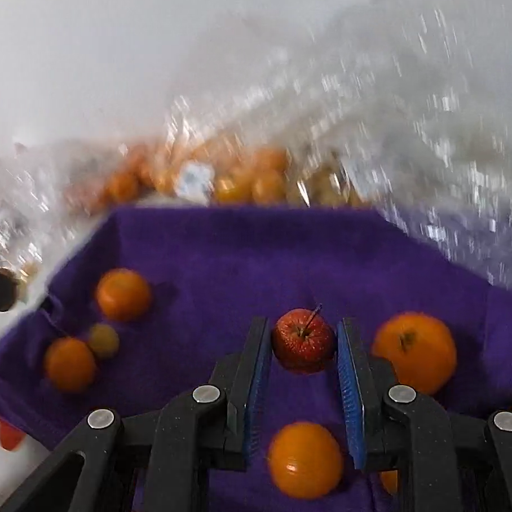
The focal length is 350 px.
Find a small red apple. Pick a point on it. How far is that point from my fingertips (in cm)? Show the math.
Where the fingertips would meet: pixel (306, 335), depth: about 12.9 cm
Small red apple: pixel (303, 341), depth: about 11.4 cm
Ahead = object depth - fingertip depth = 11.4 - 12.9 = -1.5 cm
Right of the fingertips: about -0.1 cm
Down from the fingertips: about -0.2 cm
Straight-line distance = sqrt(ahead^2 + right^2 + down^2) = sqrt((-1.5)^2 + (-0.1)^2 + (-0.2)^2) = 1.5 cm
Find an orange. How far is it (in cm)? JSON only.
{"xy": [414, 352], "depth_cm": 14.3}
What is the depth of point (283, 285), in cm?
23.5
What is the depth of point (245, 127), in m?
0.339
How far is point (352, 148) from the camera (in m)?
0.261
